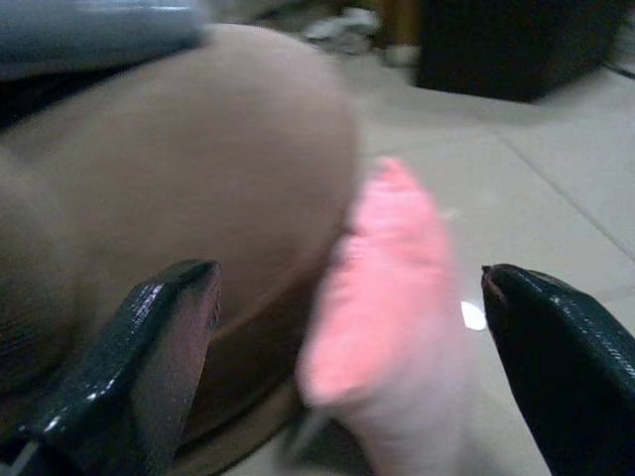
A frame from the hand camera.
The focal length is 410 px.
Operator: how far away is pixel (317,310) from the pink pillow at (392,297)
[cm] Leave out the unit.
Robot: 7.7
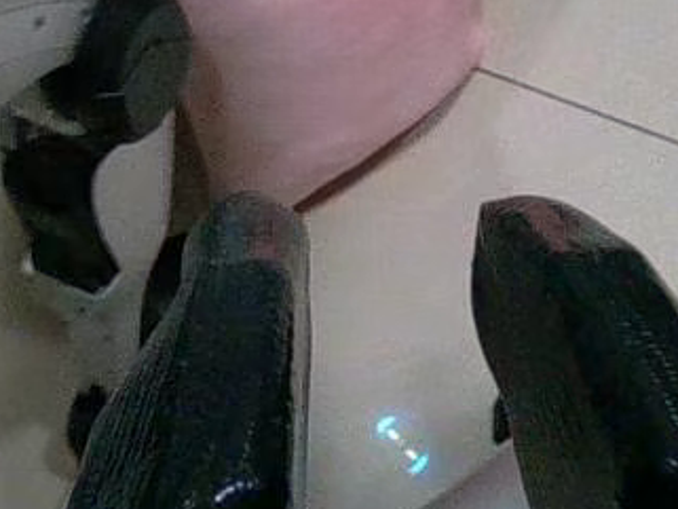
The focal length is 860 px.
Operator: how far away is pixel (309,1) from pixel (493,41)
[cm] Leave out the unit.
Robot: 26.3
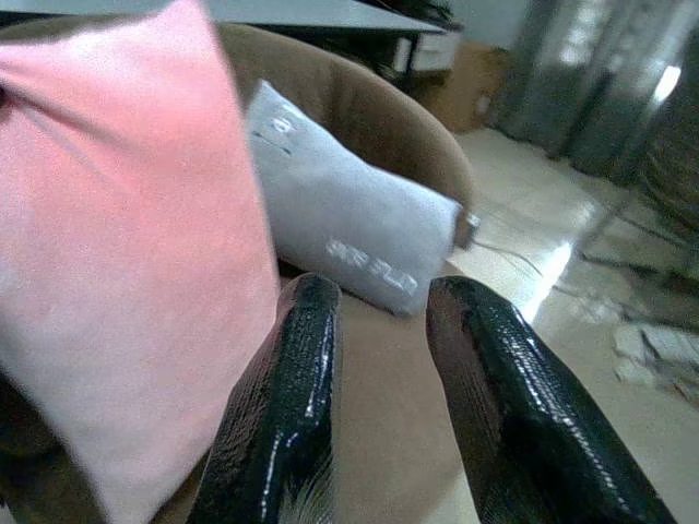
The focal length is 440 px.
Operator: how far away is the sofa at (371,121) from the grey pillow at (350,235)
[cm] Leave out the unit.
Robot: 28.0
